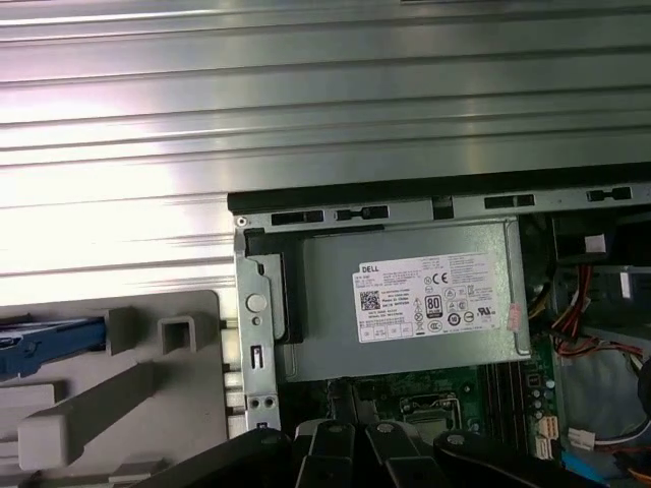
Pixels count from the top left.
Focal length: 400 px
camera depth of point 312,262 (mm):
215
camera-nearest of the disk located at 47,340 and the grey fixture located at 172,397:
disk
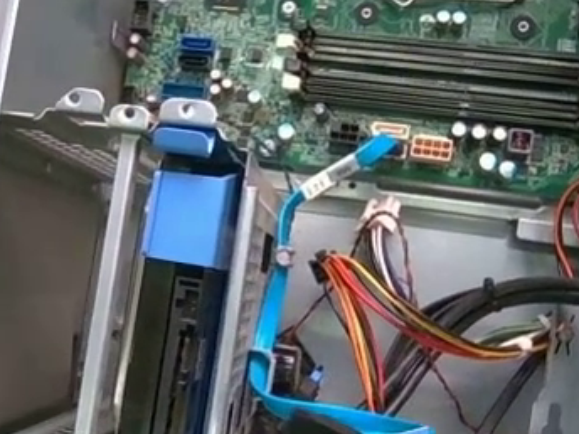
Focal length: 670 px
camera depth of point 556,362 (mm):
277
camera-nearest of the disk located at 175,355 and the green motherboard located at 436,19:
disk
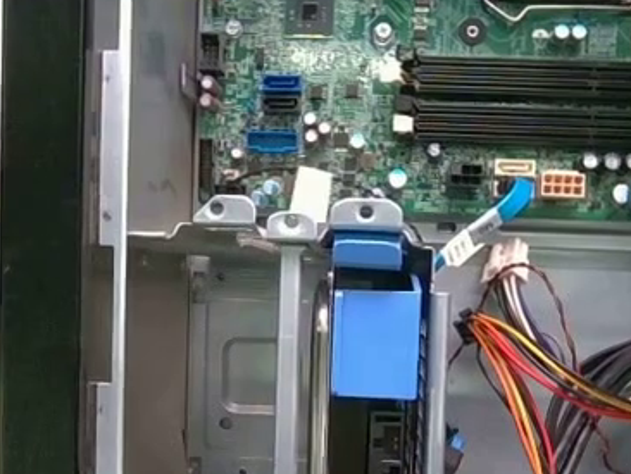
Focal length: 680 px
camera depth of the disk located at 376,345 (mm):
164
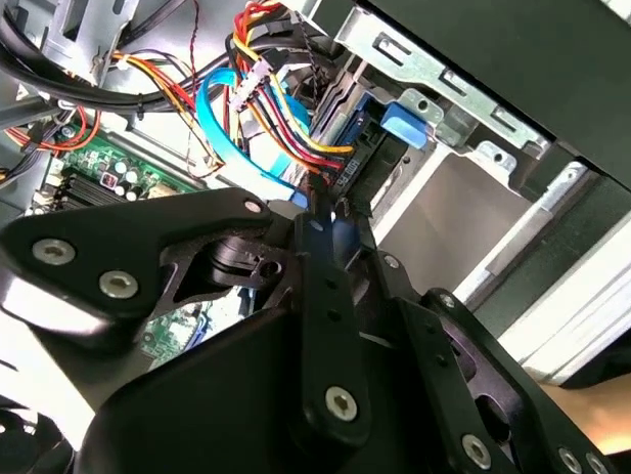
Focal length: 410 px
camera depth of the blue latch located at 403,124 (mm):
144
